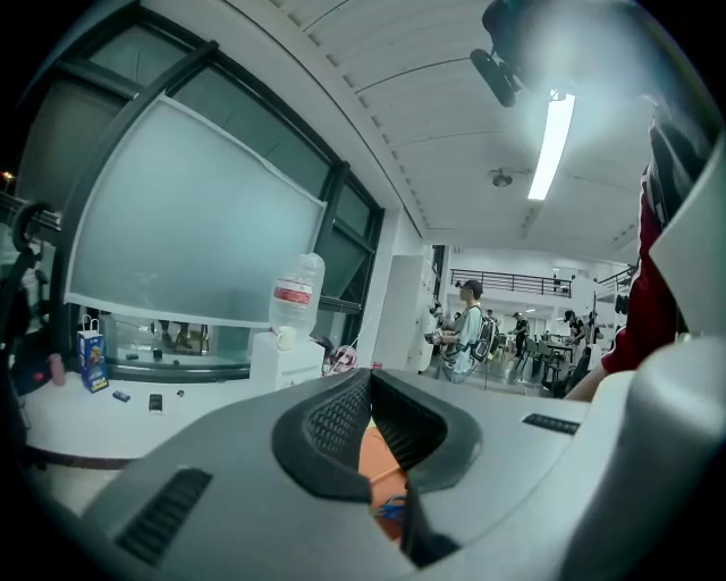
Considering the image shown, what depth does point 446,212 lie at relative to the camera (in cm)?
253.9

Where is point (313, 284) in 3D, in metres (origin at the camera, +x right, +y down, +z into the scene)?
(-0.264, -0.023, 0.858)

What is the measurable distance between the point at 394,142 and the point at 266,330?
2.239 m

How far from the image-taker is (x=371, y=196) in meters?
2.166

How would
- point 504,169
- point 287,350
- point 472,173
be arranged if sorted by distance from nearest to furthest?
1. point 287,350
2. point 504,169
3. point 472,173

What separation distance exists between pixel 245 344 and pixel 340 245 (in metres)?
1.366

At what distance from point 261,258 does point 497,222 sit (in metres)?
3.288

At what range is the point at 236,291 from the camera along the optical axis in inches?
40.37

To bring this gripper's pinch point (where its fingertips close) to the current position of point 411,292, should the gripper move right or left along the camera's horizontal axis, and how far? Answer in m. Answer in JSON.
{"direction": "right", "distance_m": 0.524}

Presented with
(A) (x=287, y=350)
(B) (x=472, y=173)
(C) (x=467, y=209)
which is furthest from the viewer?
(C) (x=467, y=209)

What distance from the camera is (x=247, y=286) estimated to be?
1.095m

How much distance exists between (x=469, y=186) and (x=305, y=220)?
2052 mm

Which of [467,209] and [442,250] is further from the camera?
[442,250]

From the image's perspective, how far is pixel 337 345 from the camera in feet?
7.350

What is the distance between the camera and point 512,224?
7.237ft

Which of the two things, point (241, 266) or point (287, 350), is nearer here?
point (287, 350)

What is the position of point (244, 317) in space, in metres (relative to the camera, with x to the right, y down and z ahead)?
(-0.878, 0.207, 1.093)

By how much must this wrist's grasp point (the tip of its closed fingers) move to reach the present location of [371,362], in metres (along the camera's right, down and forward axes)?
(0.070, 0.850, 1.889)

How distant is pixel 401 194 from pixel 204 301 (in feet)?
7.870

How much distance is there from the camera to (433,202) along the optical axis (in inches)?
93.39

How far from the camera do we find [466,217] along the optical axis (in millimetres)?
2469

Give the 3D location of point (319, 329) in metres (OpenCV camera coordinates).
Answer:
(-0.607, 0.544, 2.202)

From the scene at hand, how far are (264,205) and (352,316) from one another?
5.255 feet

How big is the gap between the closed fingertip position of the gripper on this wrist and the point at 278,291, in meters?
0.822

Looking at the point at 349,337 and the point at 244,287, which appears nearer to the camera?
the point at 244,287

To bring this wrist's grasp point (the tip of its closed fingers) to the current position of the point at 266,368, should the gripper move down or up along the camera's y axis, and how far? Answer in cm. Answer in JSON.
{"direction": "down", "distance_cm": 33.3}

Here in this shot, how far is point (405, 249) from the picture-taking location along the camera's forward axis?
2.541m
